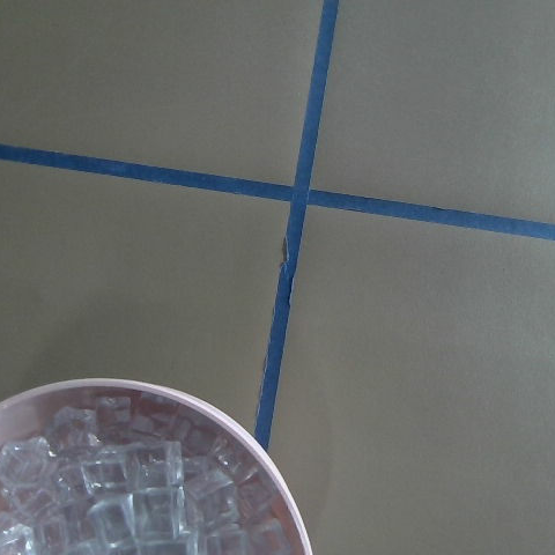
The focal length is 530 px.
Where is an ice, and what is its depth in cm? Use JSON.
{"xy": [22, 463], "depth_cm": 28.6}
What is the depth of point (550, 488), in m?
0.332
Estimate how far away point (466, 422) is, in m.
0.335
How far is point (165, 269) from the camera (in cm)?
34.5
